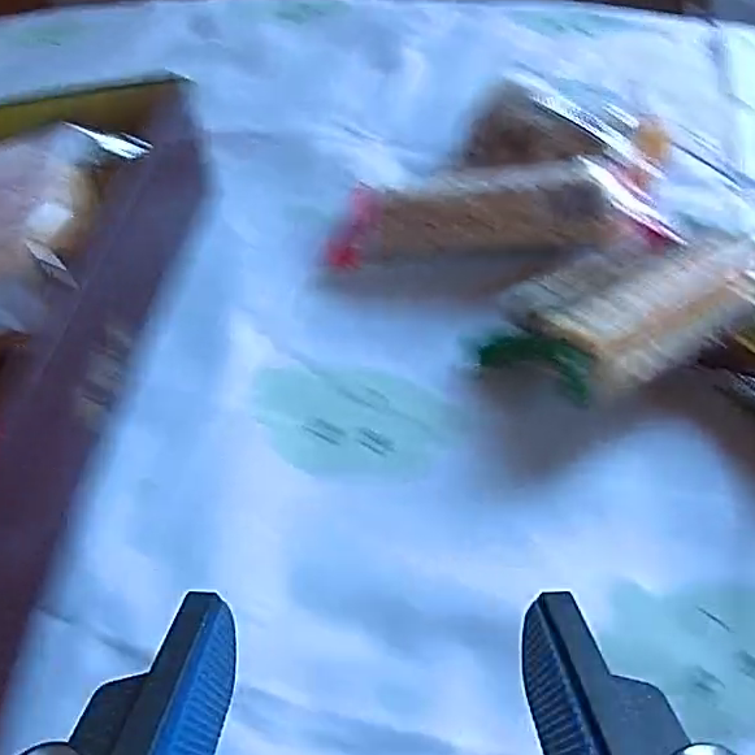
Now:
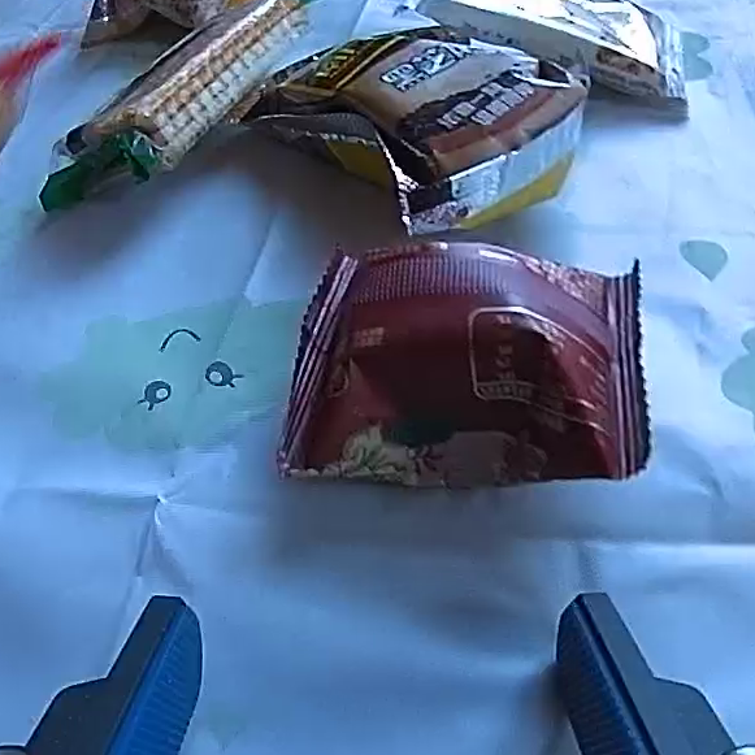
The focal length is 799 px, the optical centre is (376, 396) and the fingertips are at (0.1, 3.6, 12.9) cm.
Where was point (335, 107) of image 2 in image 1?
out of view
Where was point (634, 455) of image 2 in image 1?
out of view
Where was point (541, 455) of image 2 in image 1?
out of view
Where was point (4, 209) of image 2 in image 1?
[421, 398]
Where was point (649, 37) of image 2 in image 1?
out of view
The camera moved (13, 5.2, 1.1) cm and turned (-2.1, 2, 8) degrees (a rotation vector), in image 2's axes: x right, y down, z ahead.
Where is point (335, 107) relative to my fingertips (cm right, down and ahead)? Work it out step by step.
Match in image 1: out of view, so can't triangulate
Depth ~ 19.9 cm
Right of the camera ~ -1.1 cm
Down from the camera ~ -7.6 cm
Offset = (right, down, depth) - fingertips = (-1.1, -7.6, 19.9) - (0.1, 3.6, 12.9) = (-1.2, -11.2, 7.0) cm
Between the fingers? no
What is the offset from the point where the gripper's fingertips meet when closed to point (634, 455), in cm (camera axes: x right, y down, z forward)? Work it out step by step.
Match in image 1: out of view, so can't triangulate
Depth ~ 12.1 cm
Right of the camera ~ 4.1 cm
Down from the camera ~ 0.9 cm
Offset = (right, down, depth) - fingertips = (4.1, 0.9, 12.1) - (0.1, 3.6, 12.9) = (4.0, -2.7, -0.8) cm
Between the fingers? no
